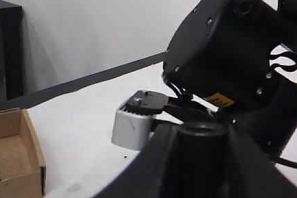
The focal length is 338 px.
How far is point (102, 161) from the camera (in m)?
0.459
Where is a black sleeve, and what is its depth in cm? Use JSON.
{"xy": [198, 185], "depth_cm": 10.4}
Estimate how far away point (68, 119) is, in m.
0.557
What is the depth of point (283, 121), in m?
0.241
